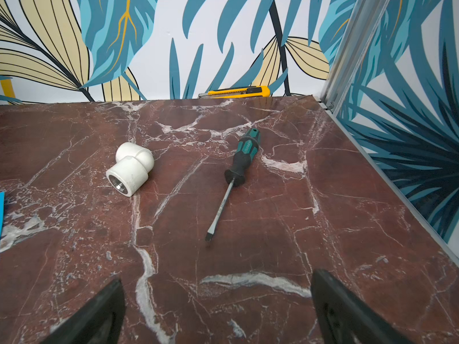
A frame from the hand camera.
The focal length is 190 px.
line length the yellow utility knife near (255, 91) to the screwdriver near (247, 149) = 0.21m.
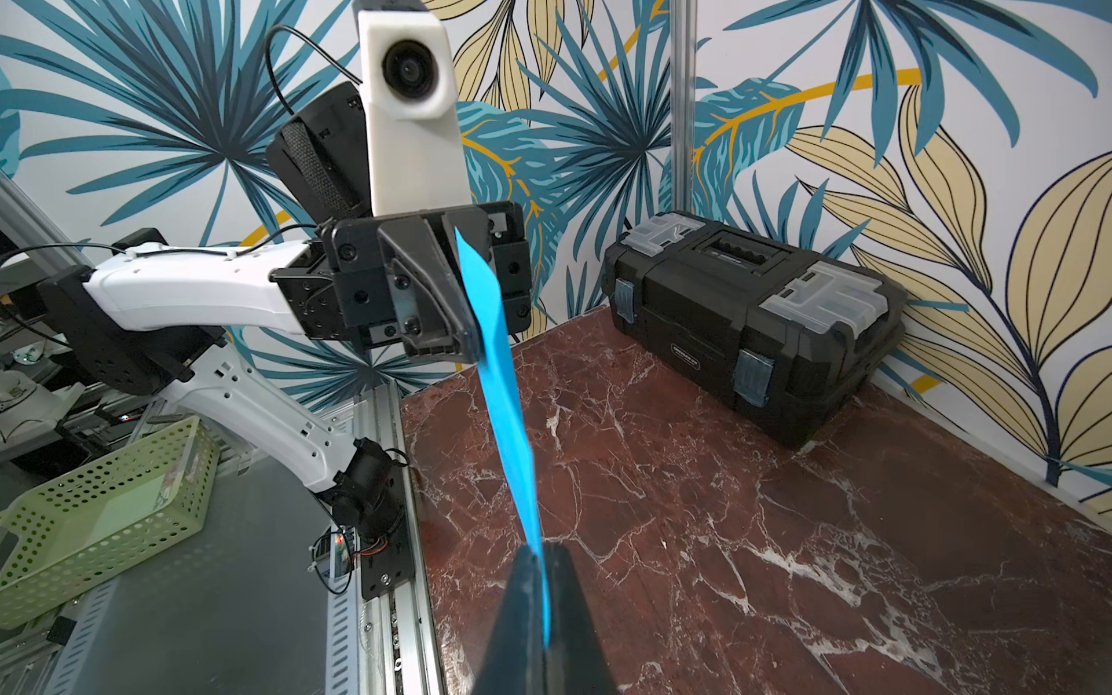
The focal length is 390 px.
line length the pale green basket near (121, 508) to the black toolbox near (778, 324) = 1.14m.
